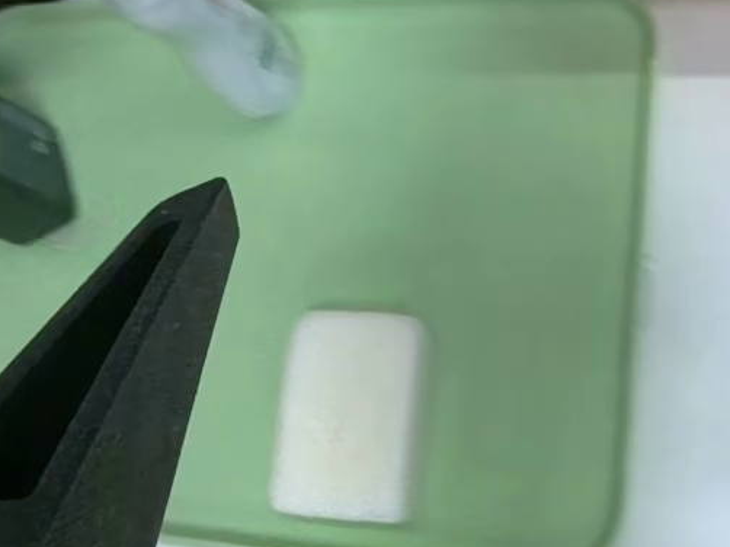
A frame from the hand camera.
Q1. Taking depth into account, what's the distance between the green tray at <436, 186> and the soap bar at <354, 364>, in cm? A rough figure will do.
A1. 9 cm

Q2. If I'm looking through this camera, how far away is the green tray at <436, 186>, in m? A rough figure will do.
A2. 0.44 m

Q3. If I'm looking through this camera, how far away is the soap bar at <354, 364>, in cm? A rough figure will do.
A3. 40 cm

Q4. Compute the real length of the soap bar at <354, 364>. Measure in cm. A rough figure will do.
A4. 9 cm

